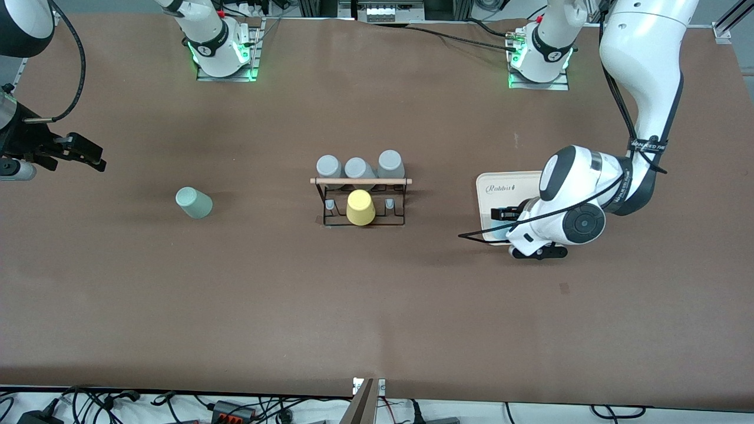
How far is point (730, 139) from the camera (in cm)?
120.0
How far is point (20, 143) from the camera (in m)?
0.585
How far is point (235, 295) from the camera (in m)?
1.042
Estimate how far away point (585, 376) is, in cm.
97.7
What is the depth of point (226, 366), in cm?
98.2
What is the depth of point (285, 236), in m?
1.100
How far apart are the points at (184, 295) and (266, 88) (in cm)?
68.8
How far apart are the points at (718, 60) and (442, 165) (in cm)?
102.9
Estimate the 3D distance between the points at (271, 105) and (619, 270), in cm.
114.5
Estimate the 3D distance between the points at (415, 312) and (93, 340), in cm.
85.0
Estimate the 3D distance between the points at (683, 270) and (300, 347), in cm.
106.7
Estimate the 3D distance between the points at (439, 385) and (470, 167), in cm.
61.9
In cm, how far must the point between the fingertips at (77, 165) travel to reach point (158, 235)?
40.9
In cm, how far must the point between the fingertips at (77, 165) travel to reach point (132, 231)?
42.7
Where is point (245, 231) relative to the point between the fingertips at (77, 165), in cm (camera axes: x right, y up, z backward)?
18.8, -14.3, -37.6
